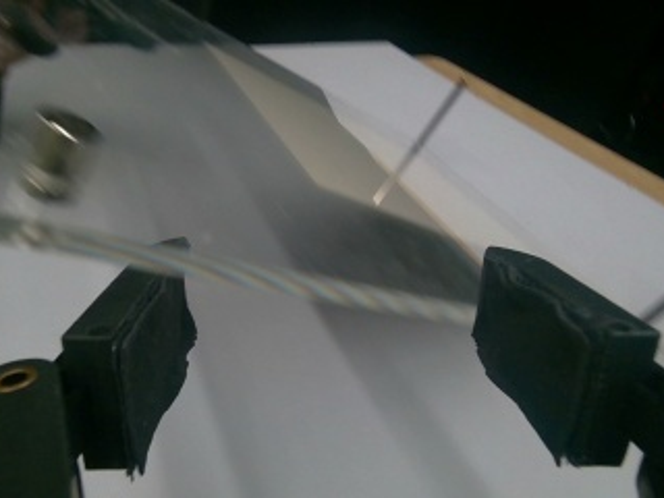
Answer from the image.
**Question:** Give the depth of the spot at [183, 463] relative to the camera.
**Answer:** Somewhere near 17.6 cm.

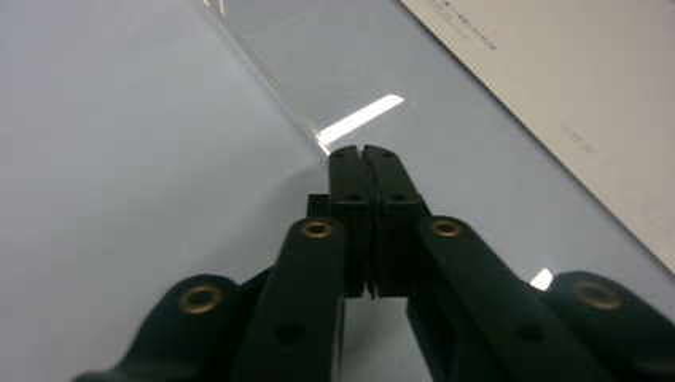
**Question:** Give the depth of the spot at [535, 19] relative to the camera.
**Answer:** Somewhere near 16.6 cm.

